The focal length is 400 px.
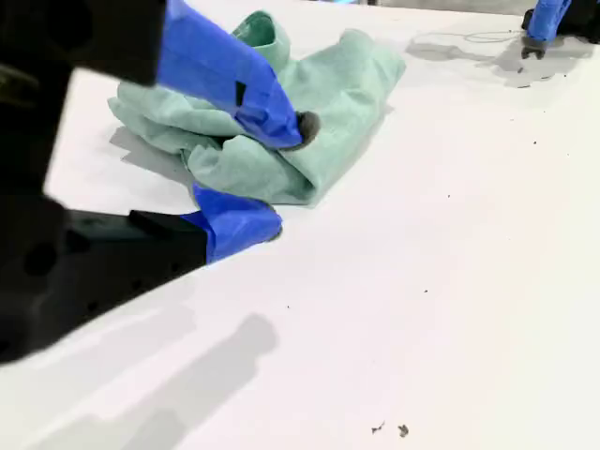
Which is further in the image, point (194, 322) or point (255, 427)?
point (194, 322)

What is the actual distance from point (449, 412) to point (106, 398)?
11.3 cm

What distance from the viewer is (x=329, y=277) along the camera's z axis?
182 millimetres

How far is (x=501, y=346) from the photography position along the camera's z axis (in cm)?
15.5

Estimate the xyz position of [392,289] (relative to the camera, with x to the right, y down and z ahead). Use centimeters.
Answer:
(3.1, 3.5, 17.7)

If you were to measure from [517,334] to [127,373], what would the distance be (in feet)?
0.474

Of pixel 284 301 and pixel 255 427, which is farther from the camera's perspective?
pixel 284 301

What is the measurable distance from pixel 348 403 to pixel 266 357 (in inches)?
1.33

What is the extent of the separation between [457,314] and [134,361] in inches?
4.92

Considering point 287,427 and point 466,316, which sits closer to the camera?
point 287,427

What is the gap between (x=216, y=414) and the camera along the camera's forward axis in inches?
5.24

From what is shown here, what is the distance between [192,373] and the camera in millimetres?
145

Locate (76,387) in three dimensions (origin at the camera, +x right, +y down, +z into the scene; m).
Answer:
(-0.083, 0.064, 0.141)

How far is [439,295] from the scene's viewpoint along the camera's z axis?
0.571 ft

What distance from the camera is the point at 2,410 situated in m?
0.135

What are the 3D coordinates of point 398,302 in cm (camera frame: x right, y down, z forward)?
(3.3, 4.0, 17.1)

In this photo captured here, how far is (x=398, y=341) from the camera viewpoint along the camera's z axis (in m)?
0.155

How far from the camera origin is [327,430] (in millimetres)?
129

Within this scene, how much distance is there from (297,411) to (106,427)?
0.196 ft

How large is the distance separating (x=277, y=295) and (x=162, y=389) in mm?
55

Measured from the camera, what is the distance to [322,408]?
0.443ft
